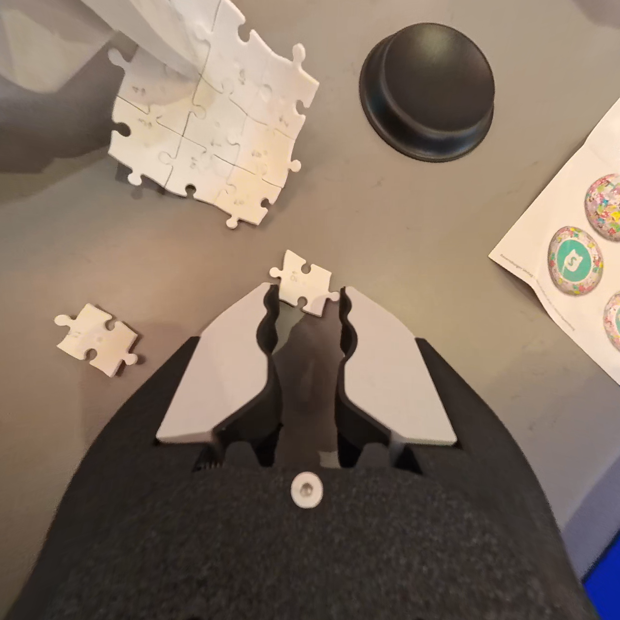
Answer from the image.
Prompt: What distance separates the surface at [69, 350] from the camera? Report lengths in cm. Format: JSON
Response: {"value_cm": 12.7}

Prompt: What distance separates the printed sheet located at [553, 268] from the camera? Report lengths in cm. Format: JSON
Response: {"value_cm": 16.6}

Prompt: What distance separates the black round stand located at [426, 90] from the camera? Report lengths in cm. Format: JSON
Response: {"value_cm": 15.5}

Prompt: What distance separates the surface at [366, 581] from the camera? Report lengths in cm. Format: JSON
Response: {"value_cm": 3.9}

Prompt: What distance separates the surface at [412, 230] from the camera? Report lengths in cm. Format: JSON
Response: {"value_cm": 16.0}

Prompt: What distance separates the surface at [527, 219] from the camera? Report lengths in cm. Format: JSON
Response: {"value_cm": 16.9}

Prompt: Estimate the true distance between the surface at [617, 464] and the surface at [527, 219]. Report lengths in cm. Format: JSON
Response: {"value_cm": 16.1}

